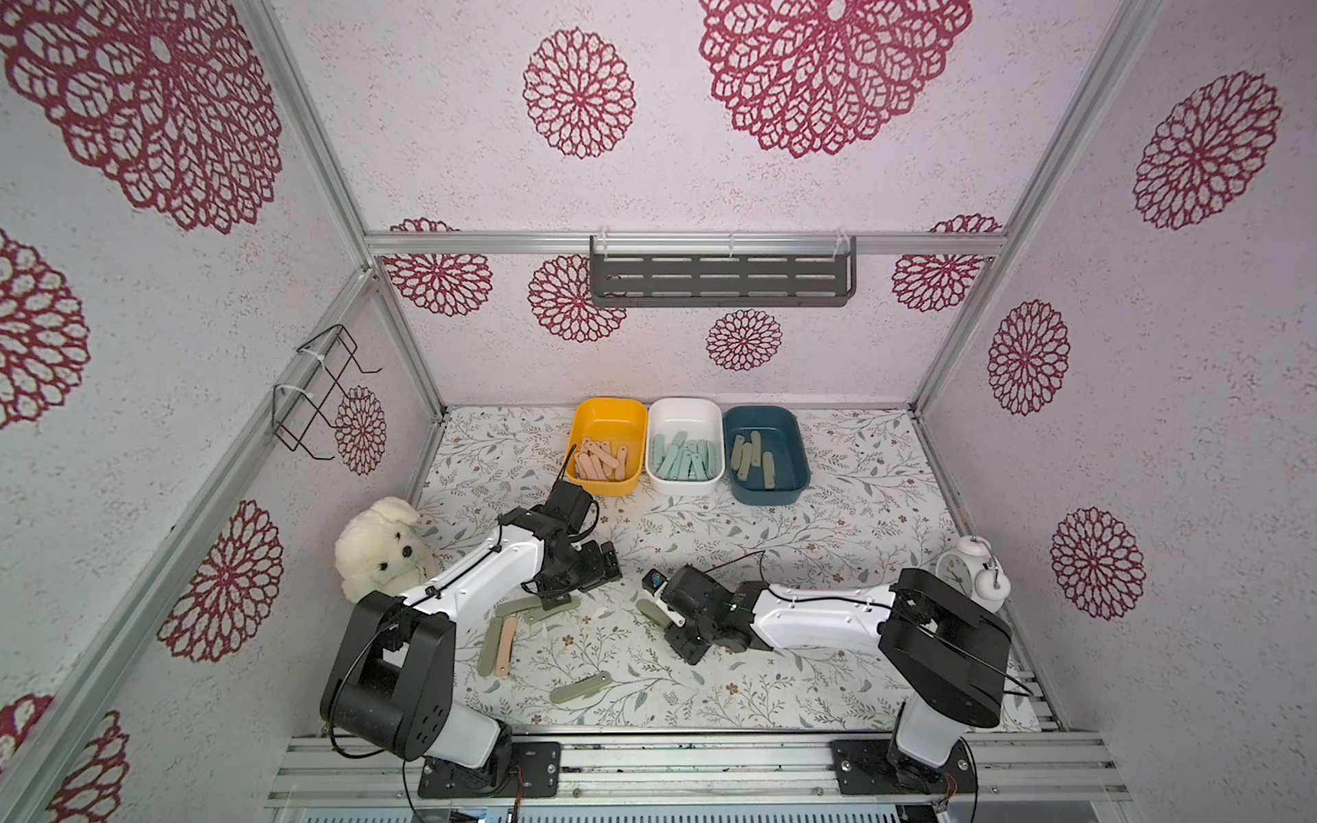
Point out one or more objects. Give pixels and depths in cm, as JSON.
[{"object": "white plastic storage box", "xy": [701, 419], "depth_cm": 117.0}]
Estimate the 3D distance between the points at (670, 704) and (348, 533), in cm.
56.7
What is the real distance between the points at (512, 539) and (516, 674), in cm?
36.6
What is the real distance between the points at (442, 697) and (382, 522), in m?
0.422
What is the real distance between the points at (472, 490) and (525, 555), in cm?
55.1
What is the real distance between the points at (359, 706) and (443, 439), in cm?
82.4
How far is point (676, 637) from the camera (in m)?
0.785
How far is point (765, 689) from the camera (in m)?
0.832
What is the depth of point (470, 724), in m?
0.589
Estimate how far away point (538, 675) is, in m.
0.848
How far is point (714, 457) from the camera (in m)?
1.137
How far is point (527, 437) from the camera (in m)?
1.181
